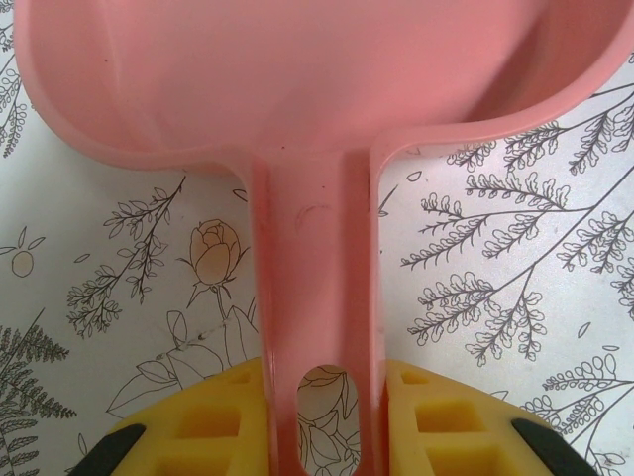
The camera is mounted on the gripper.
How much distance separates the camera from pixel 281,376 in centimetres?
It's 7.9 centimeters away.
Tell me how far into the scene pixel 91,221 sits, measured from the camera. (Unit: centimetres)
Looks like 12.0 centimeters.
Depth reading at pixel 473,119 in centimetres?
I'd estimate 10.2 centimeters.
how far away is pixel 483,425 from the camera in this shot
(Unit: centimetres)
It's 6.3 centimeters away.
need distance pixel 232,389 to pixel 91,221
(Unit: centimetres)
Roughly 7.8 centimeters in a straight line.
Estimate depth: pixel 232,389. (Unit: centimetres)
About 7.7 centimeters from the camera.
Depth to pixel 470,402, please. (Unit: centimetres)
7.0 centimeters or so.
